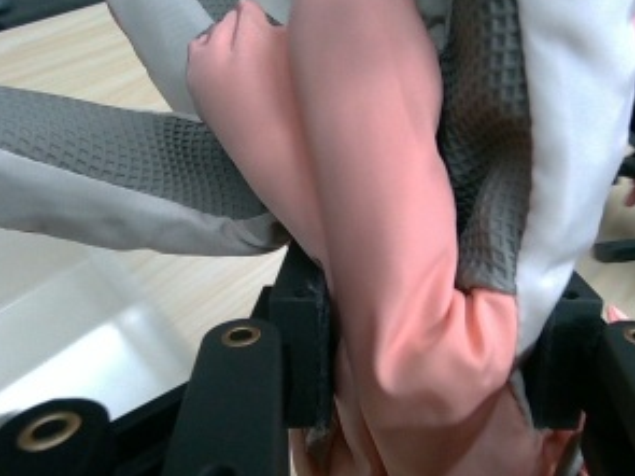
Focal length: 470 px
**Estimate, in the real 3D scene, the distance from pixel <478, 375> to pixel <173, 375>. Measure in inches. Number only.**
11.2

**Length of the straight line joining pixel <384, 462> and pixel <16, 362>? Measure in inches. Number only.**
11.6

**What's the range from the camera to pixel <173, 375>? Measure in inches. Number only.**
12.5

